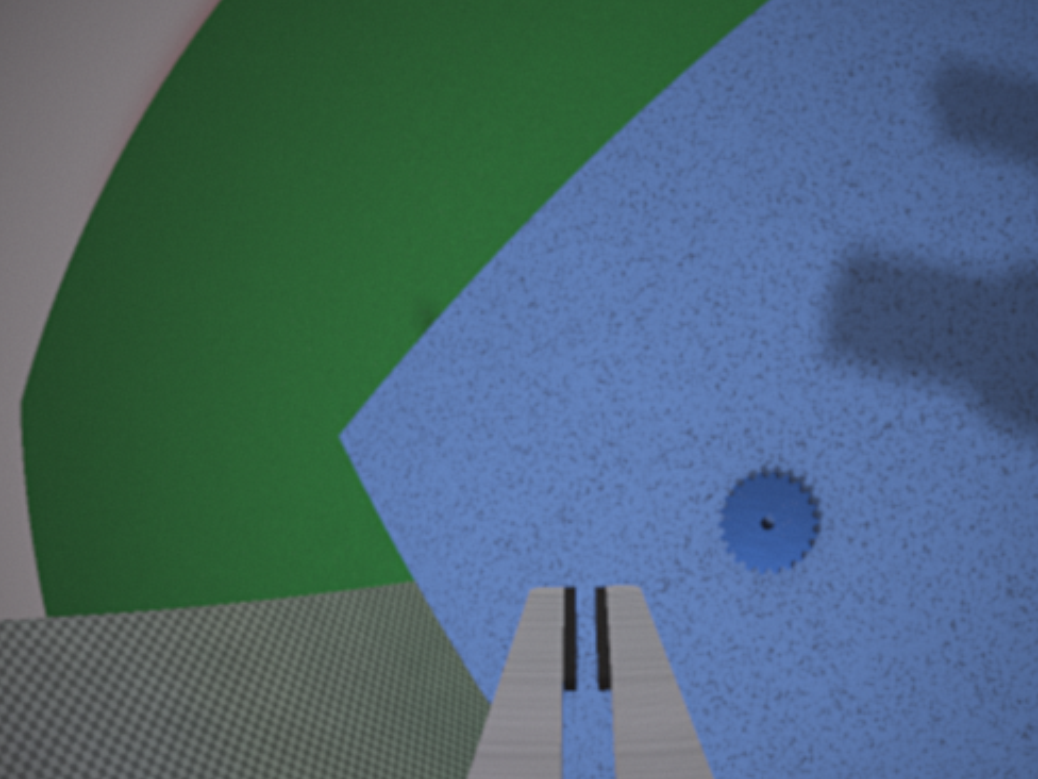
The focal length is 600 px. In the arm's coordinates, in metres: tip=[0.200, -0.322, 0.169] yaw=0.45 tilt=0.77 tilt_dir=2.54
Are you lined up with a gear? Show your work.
Gear: pixel (783, 514)
Spot straight below the gripper: (763, 532)
Gap right in the picture ~ 0.011 m
Gap up in the picture ~ 0.009 m
Picture right, in the arm's axes = (cos(yaw), sin(yaw)) = (cos(0.45), sin(0.45)) = (0.900, 0.435)
Picture up, in the arm's axes = (-sin(yaw), cos(yaw)) = (-0.435, 0.900)
Move = gap right * picture right + gap up * picture up = 0.011 * (0.900, 0.435) + 0.009 * (-0.435, 0.900) = (0.006, 0.013) m
Target = tip + move = (0.200, -0.322) + (0.006, 0.013) = (0.206, -0.309) m
Distance to move = sqrt(0.006**2 + 0.013**2) = 0.014 m
Lined up (within 0.02 m)? 0.014 < 0.02, so yes
